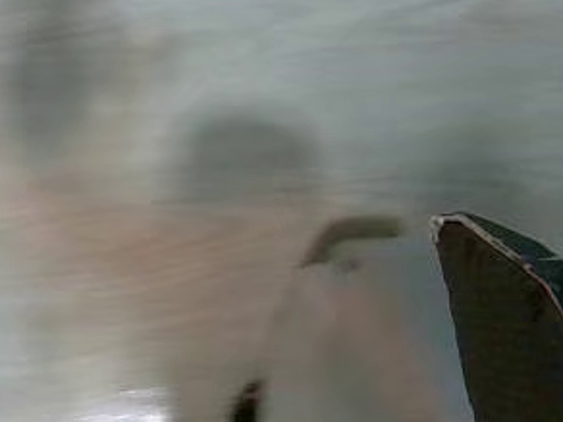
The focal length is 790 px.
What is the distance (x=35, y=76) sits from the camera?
0.518 meters

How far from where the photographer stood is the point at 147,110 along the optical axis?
0.527 meters

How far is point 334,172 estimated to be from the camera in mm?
531

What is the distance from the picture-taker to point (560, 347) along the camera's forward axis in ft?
0.279

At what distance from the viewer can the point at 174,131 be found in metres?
0.528

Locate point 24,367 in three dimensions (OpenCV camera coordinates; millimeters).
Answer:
(-170, 103, 509)

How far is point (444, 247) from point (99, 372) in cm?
43.8

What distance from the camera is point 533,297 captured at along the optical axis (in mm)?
91

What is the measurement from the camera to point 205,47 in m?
0.532

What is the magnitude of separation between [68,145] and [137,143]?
0.048 meters

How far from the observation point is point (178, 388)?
0.523 metres

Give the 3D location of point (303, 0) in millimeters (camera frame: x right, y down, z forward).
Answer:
(15, -146, 541)

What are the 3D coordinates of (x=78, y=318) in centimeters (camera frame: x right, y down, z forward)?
(-13.5, 7.2, 51.5)

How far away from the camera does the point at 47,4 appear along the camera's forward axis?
20.52 inches
